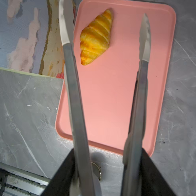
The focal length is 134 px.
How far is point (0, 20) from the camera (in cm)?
17.3
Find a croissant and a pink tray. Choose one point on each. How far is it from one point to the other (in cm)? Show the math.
Croissant: pixel (96, 37), depth ≈ 33.3 cm
Pink tray: pixel (113, 97), depth ≈ 36.0 cm
Difference in the image plane ≈ 14.9 cm
Depth difference = 36.0 − 33.3 = 2.7 cm
Total distance = √(difference in the image plane² + depth difference²) = √(14.9² + 2.7²) = 15.1 cm
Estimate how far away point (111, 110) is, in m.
0.359
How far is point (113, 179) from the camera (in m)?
0.349
